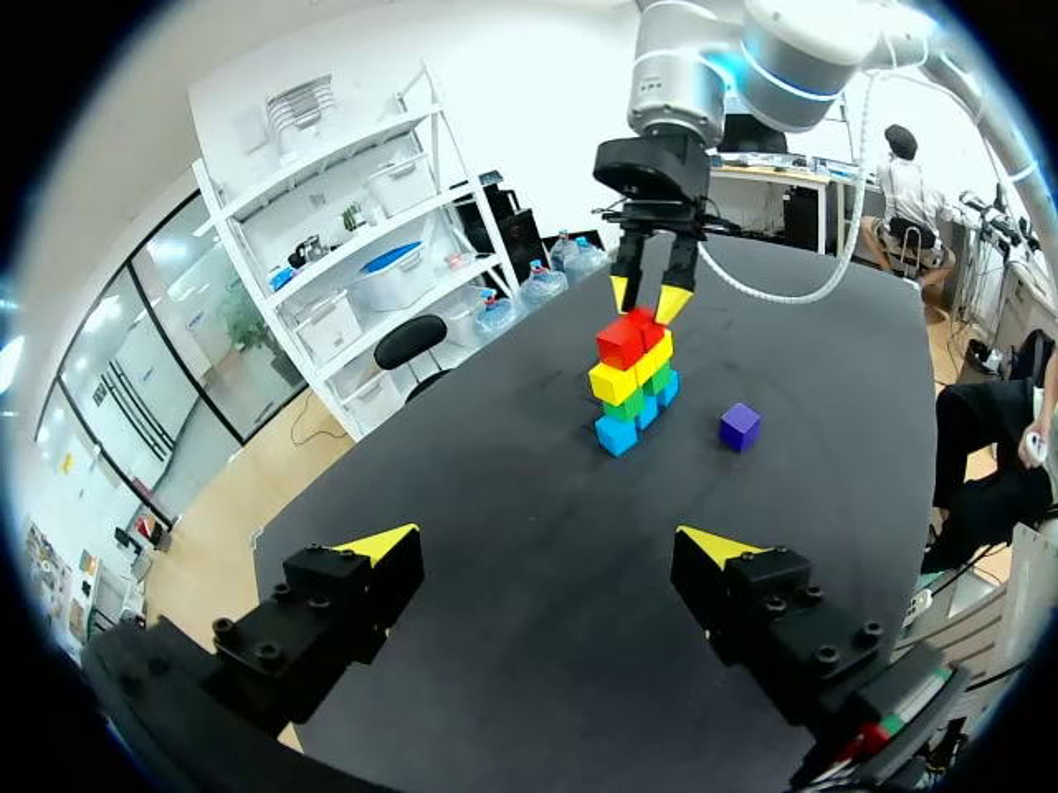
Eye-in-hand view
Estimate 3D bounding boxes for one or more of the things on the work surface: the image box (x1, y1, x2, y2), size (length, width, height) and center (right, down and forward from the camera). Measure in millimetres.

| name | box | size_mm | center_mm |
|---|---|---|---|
| purple cube | [719, 403, 760, 453] | [35, 32, 31] | [206, 34, 295] |
| blue cube | [595, 415, 638, 456] | [38, 23, 32] | [88, 43, 342] |

